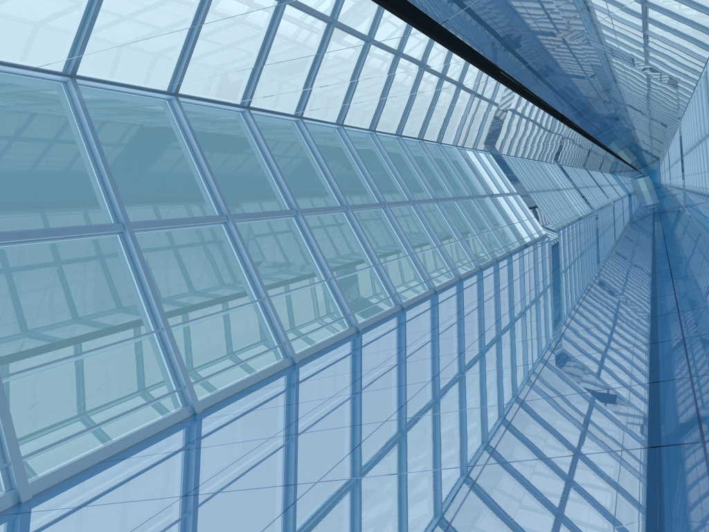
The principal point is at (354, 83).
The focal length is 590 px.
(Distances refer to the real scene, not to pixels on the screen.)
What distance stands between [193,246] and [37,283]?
16.7 meters

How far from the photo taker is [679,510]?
2.08 meters

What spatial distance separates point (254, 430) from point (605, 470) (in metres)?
3.31

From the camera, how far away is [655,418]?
2953 millimetres

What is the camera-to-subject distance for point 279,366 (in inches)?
311

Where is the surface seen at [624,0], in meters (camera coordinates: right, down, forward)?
(4.47, -1.37, 9.69)

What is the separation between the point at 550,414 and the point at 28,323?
194ft

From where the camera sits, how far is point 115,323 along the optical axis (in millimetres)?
48704

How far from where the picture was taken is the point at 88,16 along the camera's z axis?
586 centimetres

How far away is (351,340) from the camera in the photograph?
29.5 ft

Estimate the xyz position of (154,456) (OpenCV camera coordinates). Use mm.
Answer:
(-1692, 3152, 4947)

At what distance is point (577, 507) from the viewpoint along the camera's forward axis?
2.29 meters

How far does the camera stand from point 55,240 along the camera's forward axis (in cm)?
647

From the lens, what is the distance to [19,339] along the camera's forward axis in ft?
166

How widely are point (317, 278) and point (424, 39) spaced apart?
107 feet

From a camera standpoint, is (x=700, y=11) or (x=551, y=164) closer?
(x=700, y=11)

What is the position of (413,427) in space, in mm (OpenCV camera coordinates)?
(390, 2263, 3861)

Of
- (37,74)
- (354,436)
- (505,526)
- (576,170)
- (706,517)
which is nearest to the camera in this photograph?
(706,517)

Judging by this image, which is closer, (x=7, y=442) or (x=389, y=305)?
(x=7, y=442)

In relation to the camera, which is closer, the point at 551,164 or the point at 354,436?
the point at 354,436

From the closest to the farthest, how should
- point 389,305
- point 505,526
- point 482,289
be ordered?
1. point 505,526
2. point 482,289
3. point 389,305

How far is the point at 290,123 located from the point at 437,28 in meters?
36.1

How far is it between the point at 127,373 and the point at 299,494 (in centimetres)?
5222
